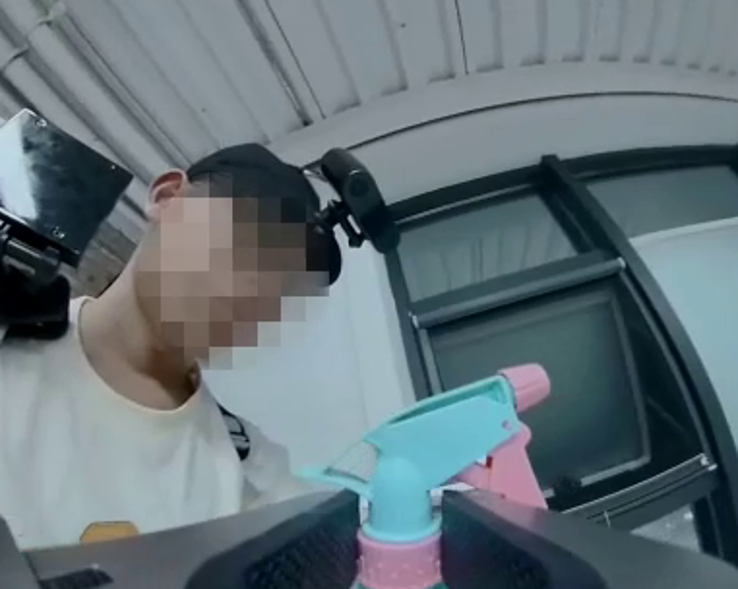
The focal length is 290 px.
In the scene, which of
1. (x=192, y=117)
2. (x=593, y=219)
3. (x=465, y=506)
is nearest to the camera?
(x=465, y=506)

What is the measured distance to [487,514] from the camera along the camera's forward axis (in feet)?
0.22

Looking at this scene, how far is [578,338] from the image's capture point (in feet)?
3.26

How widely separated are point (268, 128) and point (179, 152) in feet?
1.65

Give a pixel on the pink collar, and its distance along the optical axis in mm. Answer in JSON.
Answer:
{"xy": [399, 568], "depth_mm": 68}

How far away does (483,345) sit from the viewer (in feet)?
3.60

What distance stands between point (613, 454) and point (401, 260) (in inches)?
51.50

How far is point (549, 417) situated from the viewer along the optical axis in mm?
923

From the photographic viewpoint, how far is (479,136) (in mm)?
1354

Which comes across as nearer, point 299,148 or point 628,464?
point 628,464

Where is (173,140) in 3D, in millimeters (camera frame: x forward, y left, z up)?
(1379, 1029, 841)

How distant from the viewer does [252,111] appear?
1372 millimetres

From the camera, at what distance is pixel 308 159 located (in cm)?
141.7

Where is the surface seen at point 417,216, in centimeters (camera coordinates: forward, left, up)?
(158.6, -25.7, 43.1)

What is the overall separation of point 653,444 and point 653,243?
899mm

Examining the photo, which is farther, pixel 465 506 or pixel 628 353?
pixel 628 353

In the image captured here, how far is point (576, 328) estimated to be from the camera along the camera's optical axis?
1.01 metres

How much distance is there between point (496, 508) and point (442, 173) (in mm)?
1607
